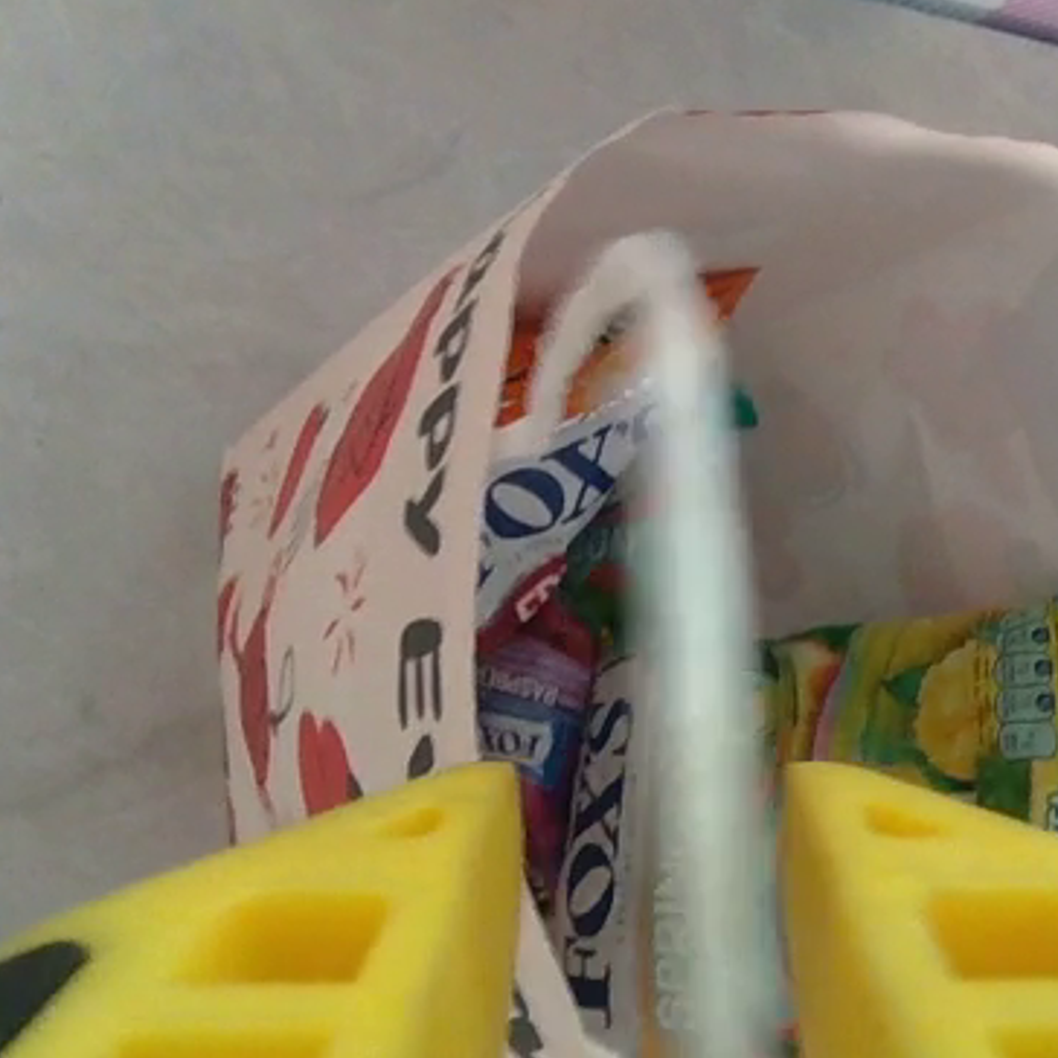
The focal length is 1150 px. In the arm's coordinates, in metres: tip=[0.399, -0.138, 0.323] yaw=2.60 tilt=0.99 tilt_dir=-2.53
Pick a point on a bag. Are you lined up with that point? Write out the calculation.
Bag: pixel (972, 358)
Going straight down, the gripper lands at: (104, 875)
Offset right in the image ≈ 0.144 m
Offset up in the image ≈ 0.110 m
Image right, in the arm's axes = (cos(yaw), sin(yaw)) = (cos(2.60), sin(2.60)) = (-0.857, 0.516)
Image up, in the arm's axes = (-sin(yaw), cos(yaw)) = (-0.516, -0.857)
Move = offset right × image right + offset up × image up = 0.144 × (-0.857, 0.516) + 0.110 × (-0.516, -0.857) = (-0.180, -0.020) m
Goal = tip + move = (0.399, -0.138) + (-0.180, -0.020) = (0.219, -0.158) m
Length of the move = √((-0.180)² + (-0.020)²) = 0.181 m
Lined up (within 0.02 m)? 0.181 ≥ 0.02, so no
